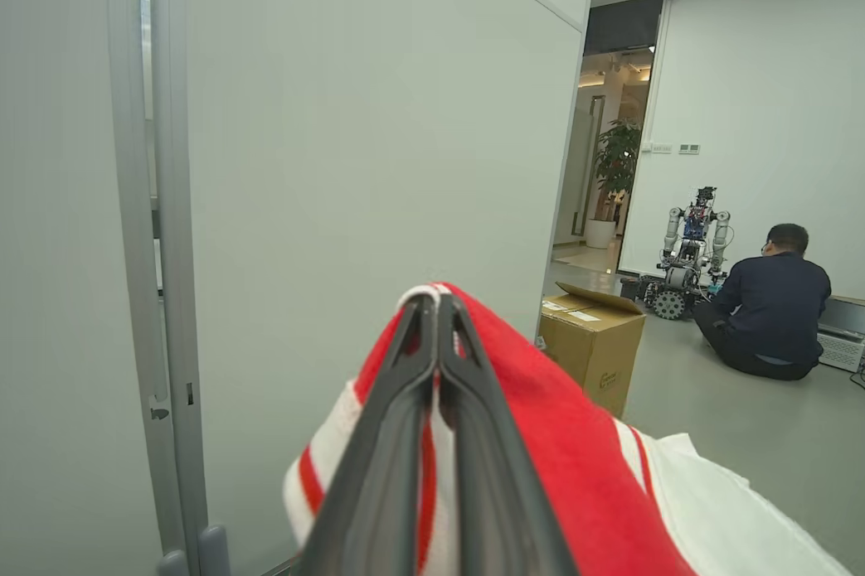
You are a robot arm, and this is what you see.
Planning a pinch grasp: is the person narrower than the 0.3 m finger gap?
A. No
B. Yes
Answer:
A.
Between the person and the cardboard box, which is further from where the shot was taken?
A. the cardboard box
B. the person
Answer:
B.
